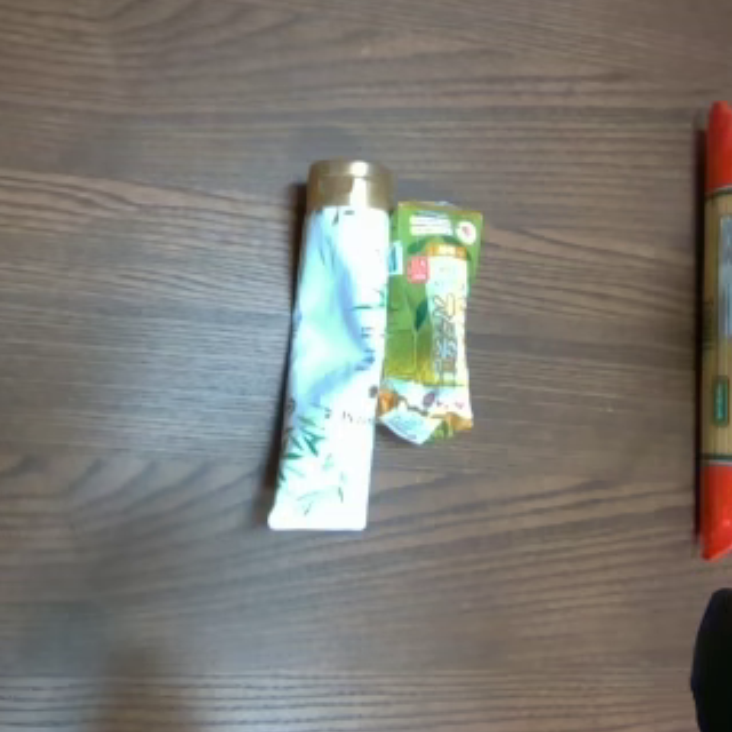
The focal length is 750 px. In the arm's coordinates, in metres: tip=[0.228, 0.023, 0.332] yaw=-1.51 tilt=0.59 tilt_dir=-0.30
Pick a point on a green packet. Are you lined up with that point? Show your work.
Green packet: pixel (433, 227)
Where the gripper would land: (154, 476)
Error right in the image ≈ 0.153 m
Error up in the image ≈ 0.146 m
Image right, in the arm's axes = (cos(yaw), sin(yaw)) = (cos(-1.51), sin(-1.51)) = (0.061, -0.998)
Image up, in the arm's axes = (-sin(yaw), cos(yaw)) = (0.998, 0.061)
Move = error right × image right + error up × image up = 0.153 × (0.061, -0.998) + 0.146 × (0.998, 0.061) = (0.155, -0.144) m
Target = tip + move = (0.228, 0.023) + (0.155, -0.144) = (0.383, -0.121) m
Distance to move = √(0.155² + (-0.144)²) = 0.212 m
Lined up (within 0.02 m)? 0.212 ≥ 0.02, so no
